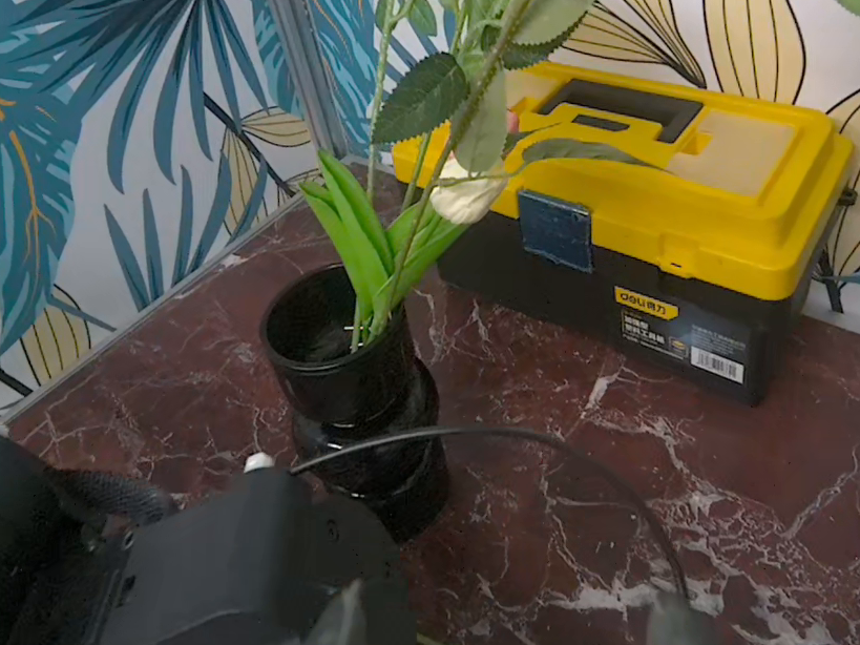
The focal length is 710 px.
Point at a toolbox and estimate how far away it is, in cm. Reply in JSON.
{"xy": [661, 255], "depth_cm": 51.6}
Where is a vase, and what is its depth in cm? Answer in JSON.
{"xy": [360, 396], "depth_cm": 44.0}
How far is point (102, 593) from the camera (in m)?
0.20
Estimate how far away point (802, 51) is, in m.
0.57
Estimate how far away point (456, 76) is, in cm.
31.4
